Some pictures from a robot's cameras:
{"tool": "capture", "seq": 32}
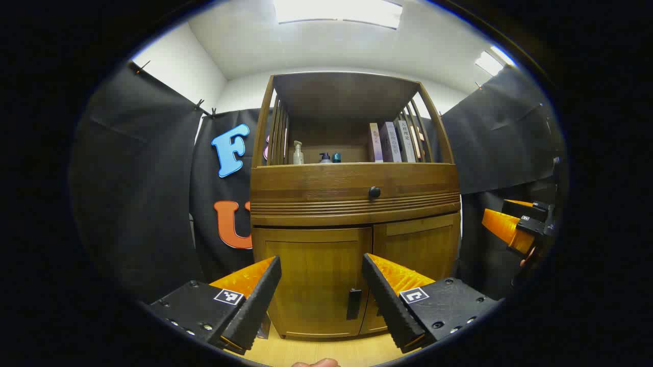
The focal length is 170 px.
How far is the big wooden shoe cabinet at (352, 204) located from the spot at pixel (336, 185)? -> 5.7 centimetres.
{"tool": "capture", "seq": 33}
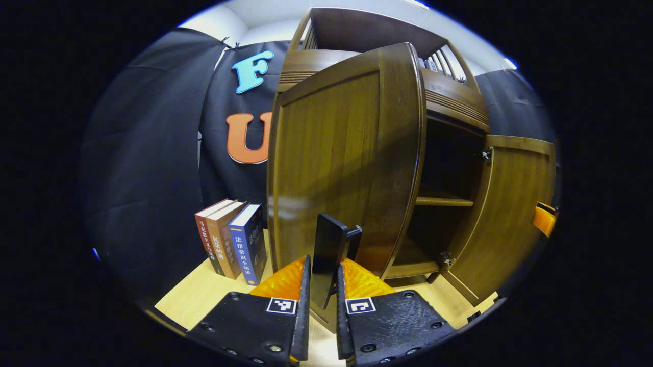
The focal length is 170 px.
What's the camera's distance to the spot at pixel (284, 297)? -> 6.9 centimetres.
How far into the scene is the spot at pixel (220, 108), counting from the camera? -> 60.0 centimetres.
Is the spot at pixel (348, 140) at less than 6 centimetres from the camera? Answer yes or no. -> No.
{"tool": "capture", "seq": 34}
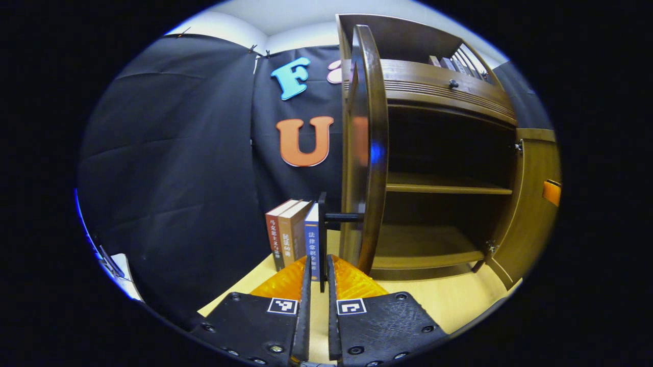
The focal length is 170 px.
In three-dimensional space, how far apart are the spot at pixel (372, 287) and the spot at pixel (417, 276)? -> 40.2 centimetres.
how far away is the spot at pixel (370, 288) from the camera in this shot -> 7.8 centimetres.
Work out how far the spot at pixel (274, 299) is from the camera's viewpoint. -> 6.3 centimetres.
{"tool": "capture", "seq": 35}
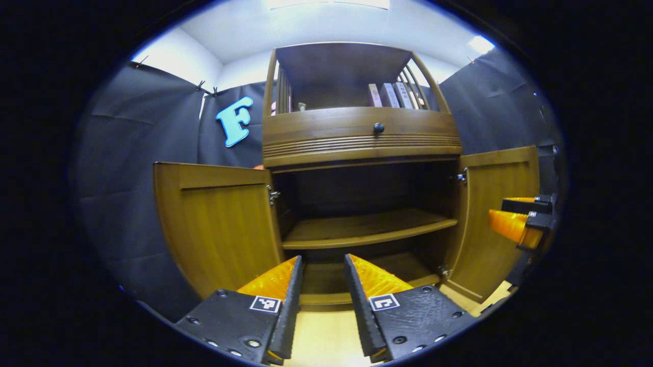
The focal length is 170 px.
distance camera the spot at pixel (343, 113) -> 22.3 centimetres.
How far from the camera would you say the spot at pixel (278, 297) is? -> 6.6 centimetres.
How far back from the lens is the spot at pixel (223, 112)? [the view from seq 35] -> 55.7 centimetres.
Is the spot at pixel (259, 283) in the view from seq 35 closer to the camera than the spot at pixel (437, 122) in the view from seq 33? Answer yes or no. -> Yes.
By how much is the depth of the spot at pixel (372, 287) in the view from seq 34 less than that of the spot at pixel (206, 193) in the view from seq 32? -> 61.4 centimetres.
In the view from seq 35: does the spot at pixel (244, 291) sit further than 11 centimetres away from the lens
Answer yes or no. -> No.
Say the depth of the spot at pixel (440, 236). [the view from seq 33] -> 41.5 centimetres.
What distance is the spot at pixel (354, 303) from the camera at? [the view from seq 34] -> 6.1 centimetres.
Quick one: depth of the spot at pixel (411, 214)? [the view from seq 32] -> 33.5 centimetres.
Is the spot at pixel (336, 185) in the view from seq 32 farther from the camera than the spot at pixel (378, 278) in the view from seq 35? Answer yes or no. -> Yes.
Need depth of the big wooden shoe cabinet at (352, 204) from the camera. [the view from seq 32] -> 33.8 centimetres.
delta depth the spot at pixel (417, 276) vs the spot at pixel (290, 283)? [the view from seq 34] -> 24.4 centimetres.
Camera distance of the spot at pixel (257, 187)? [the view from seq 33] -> 72.6 centimetres.
